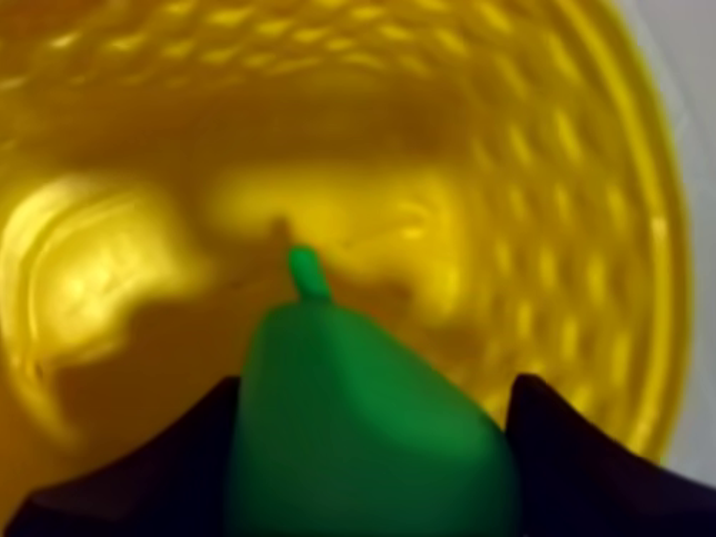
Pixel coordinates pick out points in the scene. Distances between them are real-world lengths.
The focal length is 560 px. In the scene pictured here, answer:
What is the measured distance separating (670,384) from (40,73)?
0.20 meters

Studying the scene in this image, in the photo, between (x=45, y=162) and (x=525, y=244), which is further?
(x=525, y=244)

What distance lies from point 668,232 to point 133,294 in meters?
0.17

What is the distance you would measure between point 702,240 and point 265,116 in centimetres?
26.8

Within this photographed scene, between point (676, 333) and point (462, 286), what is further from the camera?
point (462, 286)

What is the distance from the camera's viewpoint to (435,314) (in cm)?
22.4

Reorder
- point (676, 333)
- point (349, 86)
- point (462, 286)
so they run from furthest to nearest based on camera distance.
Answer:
point (462, 286) → point (349, 86) → point (676, 333)

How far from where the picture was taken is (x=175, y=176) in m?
0.18

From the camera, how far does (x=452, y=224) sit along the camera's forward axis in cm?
21.8

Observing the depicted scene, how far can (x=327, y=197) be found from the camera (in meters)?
0.20

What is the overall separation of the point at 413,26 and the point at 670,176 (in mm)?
90

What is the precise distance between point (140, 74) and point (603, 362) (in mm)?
168

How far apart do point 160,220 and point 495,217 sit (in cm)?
12.1

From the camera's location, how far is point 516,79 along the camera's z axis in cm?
15.9

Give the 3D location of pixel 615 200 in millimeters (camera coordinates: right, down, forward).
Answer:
(77, -21, 154)

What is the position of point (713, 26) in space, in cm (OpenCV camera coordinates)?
(20.1, -14.1, 24.9)

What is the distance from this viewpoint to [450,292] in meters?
0.22

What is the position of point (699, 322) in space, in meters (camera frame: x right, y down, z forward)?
(0.212, 0.034, 0.299)

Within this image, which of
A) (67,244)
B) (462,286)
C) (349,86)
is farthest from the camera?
(462,286)

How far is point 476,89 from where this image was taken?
0.17m

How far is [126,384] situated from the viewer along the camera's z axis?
182mm

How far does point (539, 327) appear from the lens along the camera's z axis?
7.66 inches

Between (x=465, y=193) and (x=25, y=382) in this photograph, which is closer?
(x=25, y=382)
